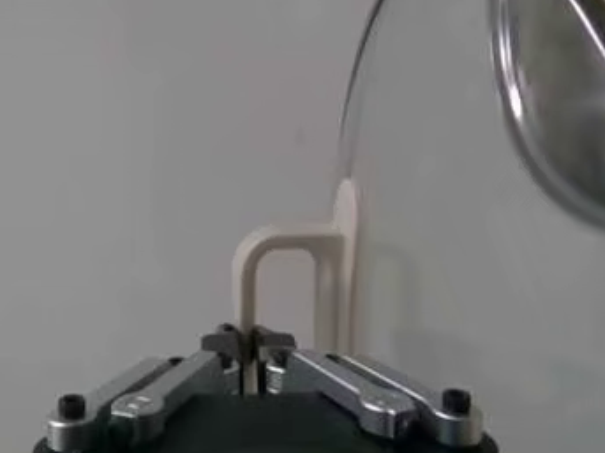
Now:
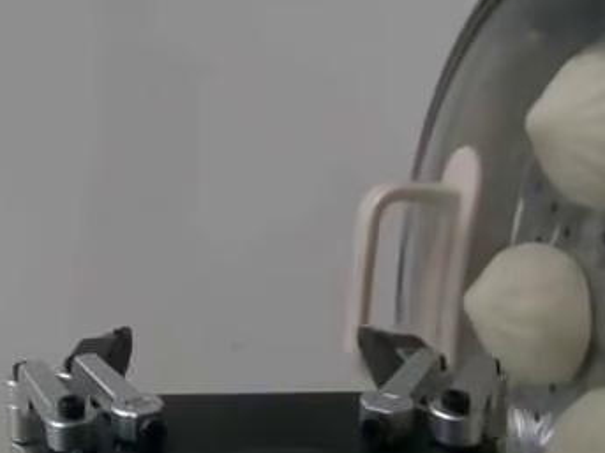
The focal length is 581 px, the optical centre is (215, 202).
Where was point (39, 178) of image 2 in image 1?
out of view
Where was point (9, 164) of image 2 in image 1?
out of view
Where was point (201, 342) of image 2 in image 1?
[262, 122]
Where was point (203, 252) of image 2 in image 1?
[256, 26]
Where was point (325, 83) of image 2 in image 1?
out of view
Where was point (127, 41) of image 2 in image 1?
out of view
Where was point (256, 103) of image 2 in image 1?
out of view
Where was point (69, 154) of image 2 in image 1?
out of view
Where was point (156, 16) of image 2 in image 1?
out of view
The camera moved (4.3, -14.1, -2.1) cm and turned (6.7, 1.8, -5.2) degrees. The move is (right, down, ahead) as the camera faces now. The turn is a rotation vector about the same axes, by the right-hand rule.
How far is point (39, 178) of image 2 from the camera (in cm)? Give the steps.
Match in image 1: out of view, so can't triangulate
Depth ≈ 56.1 cm
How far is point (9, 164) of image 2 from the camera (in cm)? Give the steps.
Match in image 1: out of view, so can't triangulate
Depth ≈ 56.1 cm
